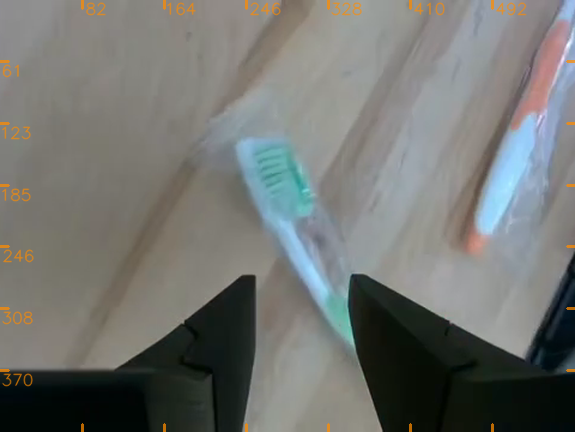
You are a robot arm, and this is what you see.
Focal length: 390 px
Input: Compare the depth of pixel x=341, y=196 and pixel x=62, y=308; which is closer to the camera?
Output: pixel x=62, y=308
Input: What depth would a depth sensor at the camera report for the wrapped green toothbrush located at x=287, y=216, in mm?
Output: around 142 mm
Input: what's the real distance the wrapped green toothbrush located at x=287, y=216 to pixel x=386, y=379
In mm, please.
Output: around 72 mm
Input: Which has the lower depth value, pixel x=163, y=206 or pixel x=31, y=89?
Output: pixel x=31, y=89
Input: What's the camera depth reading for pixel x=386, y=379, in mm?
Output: around 82 mm
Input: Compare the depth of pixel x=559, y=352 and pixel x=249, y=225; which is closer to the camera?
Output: pixel x=249, y=225
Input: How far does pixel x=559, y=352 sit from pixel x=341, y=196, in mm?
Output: around 190 mm
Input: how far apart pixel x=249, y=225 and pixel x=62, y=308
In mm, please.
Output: around 63 mm
